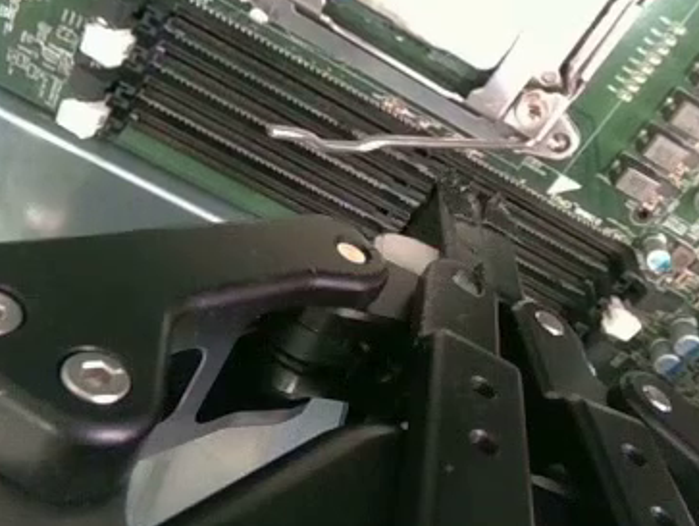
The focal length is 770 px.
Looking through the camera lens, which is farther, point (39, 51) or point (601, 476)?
point (39, 51)

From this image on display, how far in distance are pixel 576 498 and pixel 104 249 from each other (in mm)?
62

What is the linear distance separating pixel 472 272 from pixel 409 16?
2.92 inches

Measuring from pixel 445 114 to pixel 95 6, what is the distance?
84mm

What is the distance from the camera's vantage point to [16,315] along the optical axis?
74 mm

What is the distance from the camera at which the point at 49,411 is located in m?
0.066

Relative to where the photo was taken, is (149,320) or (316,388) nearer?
(149,320)

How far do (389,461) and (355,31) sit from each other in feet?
0.406

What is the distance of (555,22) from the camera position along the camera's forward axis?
169 millimetres

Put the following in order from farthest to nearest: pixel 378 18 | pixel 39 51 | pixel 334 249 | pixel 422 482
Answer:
pixel 39 51, pixel 378 18, pixel 334 249, pixel 422 482

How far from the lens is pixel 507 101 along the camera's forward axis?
0.592ft

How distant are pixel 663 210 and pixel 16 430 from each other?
17.6 cm

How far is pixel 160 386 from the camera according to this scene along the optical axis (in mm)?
74

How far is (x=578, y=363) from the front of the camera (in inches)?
4.53

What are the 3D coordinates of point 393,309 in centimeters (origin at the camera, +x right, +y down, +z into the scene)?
(0.7, 0.7, 11.3)

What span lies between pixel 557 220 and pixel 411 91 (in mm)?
53

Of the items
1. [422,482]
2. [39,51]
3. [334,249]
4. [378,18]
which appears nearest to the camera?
[422,482]

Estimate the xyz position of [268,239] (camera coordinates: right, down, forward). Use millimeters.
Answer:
(-11, -3, 104)

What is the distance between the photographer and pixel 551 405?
0.101m

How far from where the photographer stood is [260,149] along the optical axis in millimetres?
203

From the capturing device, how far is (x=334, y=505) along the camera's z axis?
0.074m

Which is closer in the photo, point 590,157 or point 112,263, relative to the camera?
point 112,263

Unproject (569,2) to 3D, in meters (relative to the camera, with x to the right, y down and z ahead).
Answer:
(0.049, -0.058, 0.167)
